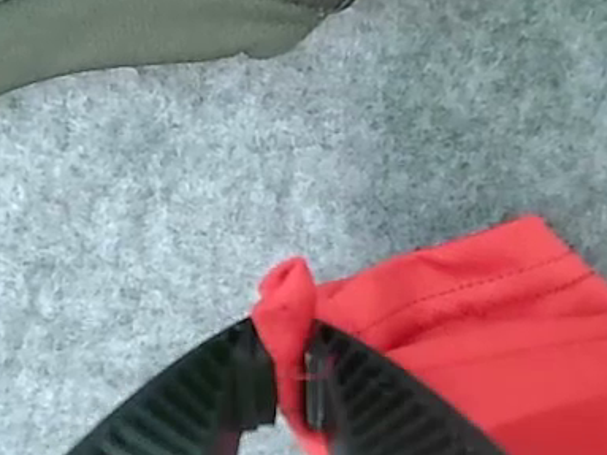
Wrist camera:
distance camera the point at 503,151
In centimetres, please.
18.0
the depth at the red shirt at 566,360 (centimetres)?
17.0
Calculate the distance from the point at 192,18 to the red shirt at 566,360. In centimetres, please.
11.6
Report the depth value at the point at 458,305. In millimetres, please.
170
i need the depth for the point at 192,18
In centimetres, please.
15.9
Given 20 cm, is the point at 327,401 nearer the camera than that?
yes
